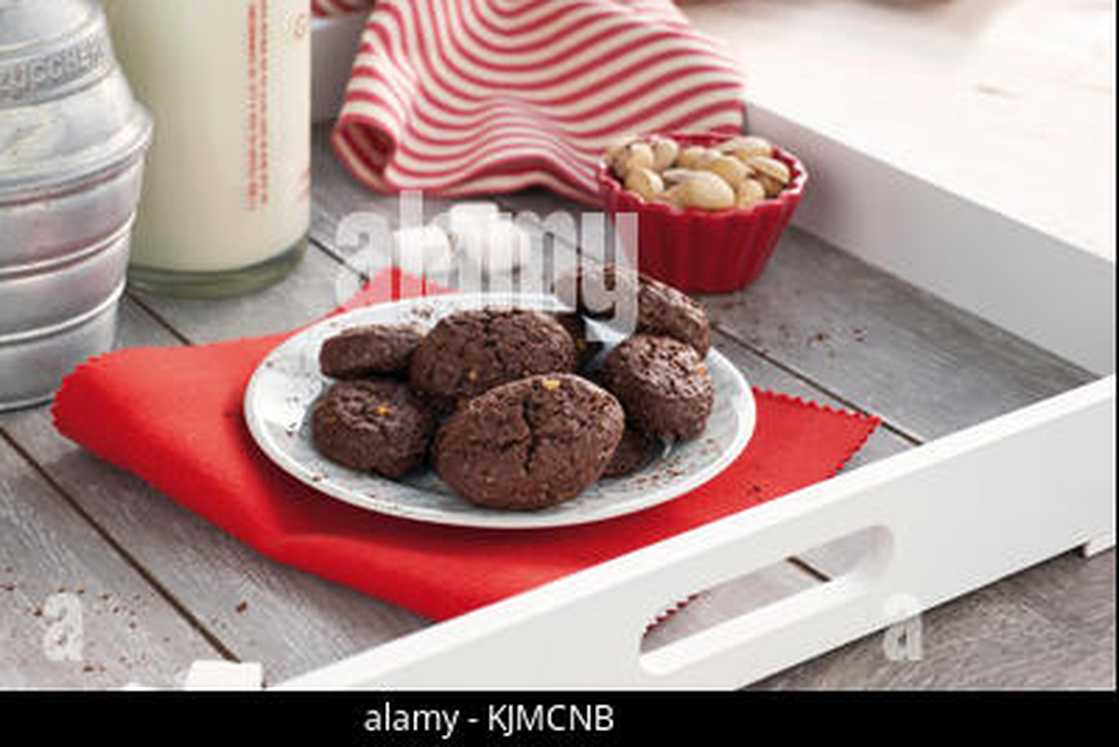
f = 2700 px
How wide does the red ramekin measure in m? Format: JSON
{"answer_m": 0.065}
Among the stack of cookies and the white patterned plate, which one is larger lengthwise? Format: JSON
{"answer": "white patterned plate"}
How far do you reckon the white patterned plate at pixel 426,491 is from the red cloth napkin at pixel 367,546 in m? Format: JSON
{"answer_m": 0.035}
